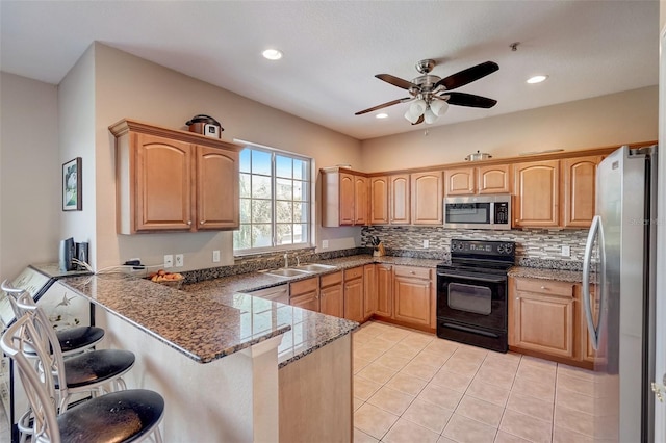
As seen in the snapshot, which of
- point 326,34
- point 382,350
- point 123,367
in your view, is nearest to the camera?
point 123,367

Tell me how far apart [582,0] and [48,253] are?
453 cm

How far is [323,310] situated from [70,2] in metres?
3.22

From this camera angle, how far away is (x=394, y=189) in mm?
4430

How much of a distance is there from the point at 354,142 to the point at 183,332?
14.4 ft

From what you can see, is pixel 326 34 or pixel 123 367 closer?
pixel 123 367

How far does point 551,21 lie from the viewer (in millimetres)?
2018

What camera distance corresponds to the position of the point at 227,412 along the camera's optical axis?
3.91 feet

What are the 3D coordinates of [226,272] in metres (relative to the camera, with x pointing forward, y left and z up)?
(3.11, 1.09, -0.52)

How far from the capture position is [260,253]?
353 cm

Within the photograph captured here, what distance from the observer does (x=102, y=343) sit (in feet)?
7.54

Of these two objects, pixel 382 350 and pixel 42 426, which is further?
pixel 382 350

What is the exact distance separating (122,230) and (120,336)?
0.76m

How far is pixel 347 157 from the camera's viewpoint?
15.9 feet

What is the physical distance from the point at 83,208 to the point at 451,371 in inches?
138

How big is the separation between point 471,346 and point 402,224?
68.9 inches

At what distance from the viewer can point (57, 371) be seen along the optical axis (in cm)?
142

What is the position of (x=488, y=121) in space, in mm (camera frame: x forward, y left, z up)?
(3973, -2022, 1305)

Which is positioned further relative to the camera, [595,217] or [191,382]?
[595,217]

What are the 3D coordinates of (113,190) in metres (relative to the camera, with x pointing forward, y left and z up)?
(2.35, 1.68, 0.24)

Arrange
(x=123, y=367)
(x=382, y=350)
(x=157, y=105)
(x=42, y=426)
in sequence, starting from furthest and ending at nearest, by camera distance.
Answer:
1. (x=382, y=350)
2. (x=157, y=105)
3. (x=123, y=367)
4. (x=42, y=426)

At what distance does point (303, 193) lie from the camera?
4215 mm

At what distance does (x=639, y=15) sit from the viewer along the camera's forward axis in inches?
76.0
